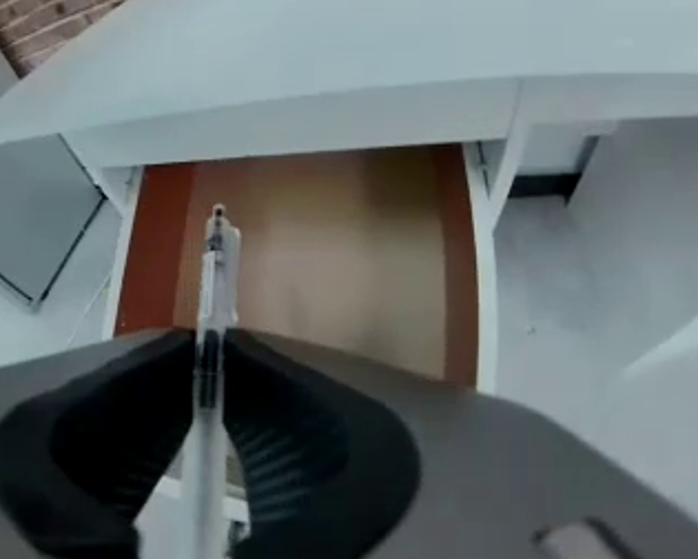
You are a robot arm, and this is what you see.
[INFO] the spot at pixel <85, 273> ↔ the open brown wooden drawer at pixel <331, 229> distance (cm): 102
[INFO] range the spot at pixel <45, 307> to the spot at pixel <331, 83> (cm): 124
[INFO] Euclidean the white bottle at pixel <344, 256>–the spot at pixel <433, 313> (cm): no white bottle visible
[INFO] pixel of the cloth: not in the image
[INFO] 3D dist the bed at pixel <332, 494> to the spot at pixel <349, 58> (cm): bed not found
